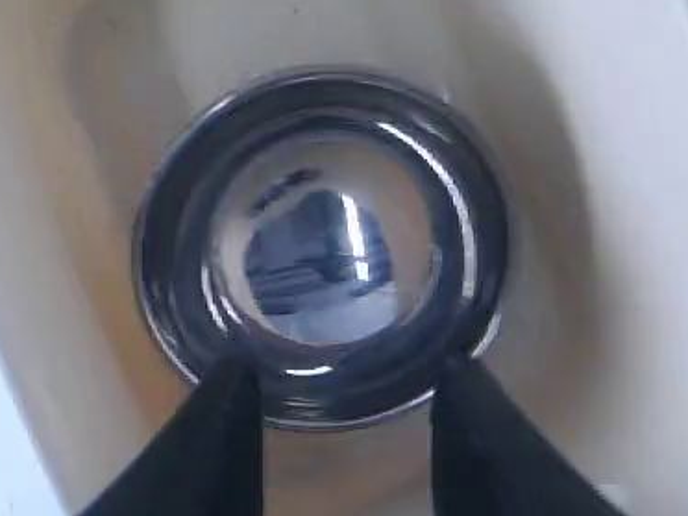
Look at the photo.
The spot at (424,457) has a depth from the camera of 0.355 meters.
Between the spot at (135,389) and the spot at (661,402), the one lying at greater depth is the spot at (135,389).
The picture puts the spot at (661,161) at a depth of 0.244 meters.
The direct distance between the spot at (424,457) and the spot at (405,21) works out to 0.170 meters.
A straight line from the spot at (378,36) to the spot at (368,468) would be 0.168 meters long.
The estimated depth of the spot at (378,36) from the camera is 0.358 meters.
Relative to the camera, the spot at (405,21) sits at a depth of 0.356 meters.
